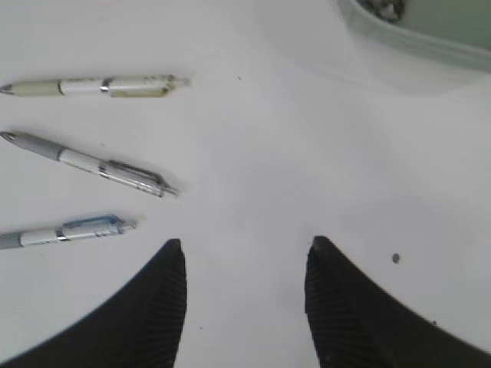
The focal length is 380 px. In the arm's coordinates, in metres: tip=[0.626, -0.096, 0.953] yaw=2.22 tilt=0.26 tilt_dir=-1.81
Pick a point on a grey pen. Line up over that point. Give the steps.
Grey pen: at (149, 182)
Where the gripper would land: (275, 155)
Gap right in the picture: about -0.094 m
Gap up in the picture: about -0.021 m
Picture right, in the arm's axes = (cos(yaw), sin(yaw)) = (cos(2.22), sin(2.22)) = (-0.605, 0.797)
Picture up, in the arm's axes = (-sin(yaw), cos(yaw)) = (-0.797, -0.605)
Move = gap right * picture right + gap up * picture up = -0.094 * (-0.605, 0.797) + (-0.021) * (-0.797, -0.605) = (0.074, -0.062) m
New position = tip + move = (0.626, -0.096) + (0.074, -0.062) = (0.700, -0.158) m
Distance to move = sqrt(0.074^2 + (-0.062)^2) = 0.097 m
Lined up to begin with (within 0.02 m)? 0.097 >= 0.02, so no
